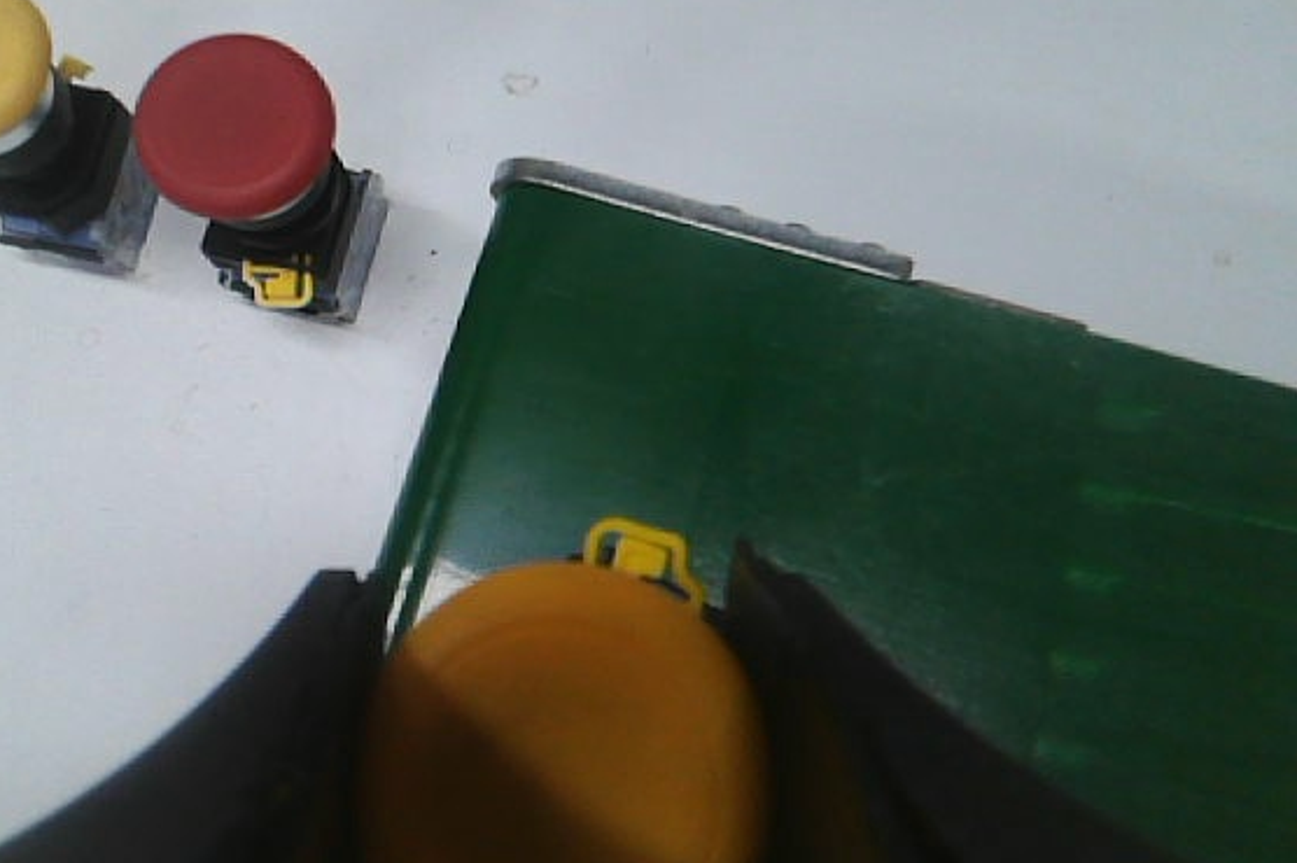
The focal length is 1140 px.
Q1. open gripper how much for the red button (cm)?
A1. Roughly 3.7 cm

